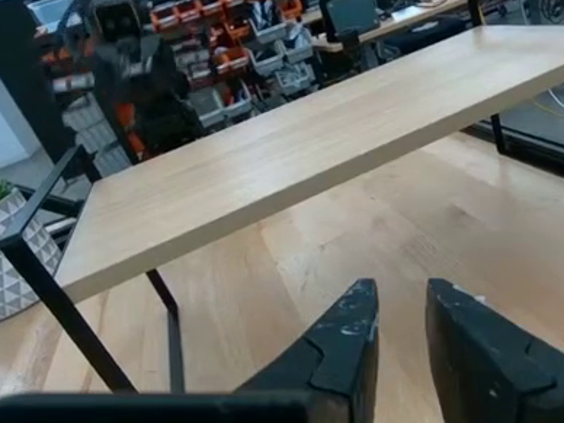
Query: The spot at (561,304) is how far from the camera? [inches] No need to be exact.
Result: 12 inches
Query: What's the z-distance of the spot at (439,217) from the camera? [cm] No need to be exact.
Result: 46 centimetres
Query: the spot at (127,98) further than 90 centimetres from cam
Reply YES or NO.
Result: NO
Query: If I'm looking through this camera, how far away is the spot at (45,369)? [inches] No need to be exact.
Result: 19 inches
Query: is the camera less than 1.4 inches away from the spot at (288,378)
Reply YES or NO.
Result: NO
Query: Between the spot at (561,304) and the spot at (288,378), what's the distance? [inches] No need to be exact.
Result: 12 inches
